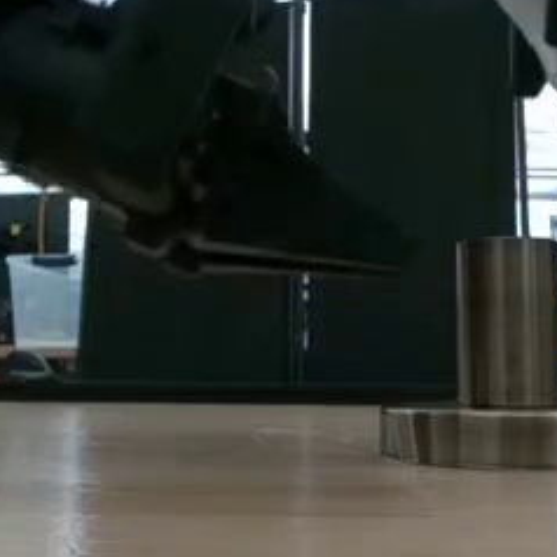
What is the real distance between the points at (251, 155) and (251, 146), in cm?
0.5
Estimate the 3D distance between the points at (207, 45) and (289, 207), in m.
0.077
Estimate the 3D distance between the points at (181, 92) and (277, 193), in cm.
7.4
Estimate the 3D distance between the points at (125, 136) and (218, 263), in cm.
11.4
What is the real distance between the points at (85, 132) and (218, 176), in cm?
5.4
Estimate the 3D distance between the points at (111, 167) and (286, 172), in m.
0.082
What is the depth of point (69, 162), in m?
0.257
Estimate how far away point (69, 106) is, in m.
0.250
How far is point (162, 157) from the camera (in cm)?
18.4
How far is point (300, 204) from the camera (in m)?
0.254
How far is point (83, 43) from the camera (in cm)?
25.8
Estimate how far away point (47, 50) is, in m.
0.253
